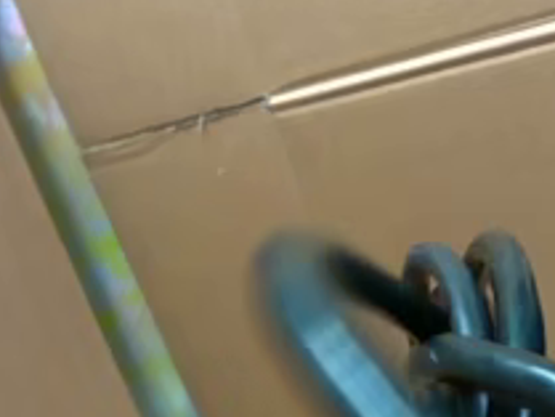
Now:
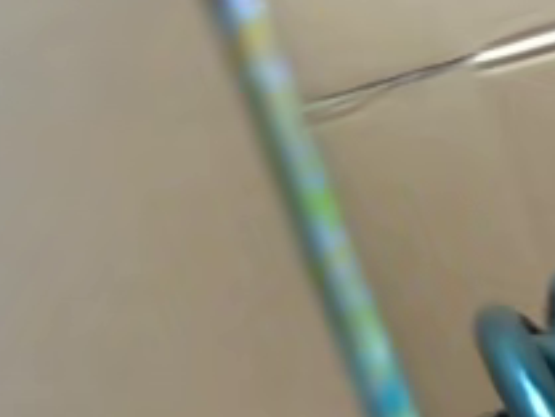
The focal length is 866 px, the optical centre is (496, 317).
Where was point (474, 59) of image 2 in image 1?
[267, 101]
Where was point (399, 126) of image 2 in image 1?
[190, 168]
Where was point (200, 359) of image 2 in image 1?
out of view
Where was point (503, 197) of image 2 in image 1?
[300, 237]
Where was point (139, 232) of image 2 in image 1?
out of view
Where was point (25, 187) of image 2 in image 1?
out of view
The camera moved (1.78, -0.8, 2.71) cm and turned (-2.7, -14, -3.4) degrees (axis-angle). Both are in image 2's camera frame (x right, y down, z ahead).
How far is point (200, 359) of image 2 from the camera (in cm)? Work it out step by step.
In image 1: out of view, so can't triangulate
Depth by eye ≈ 74.8 cm
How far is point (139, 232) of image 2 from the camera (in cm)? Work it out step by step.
In image 1: out of view, so can't triangulate
Depth by eye ≈ 70.3 cm
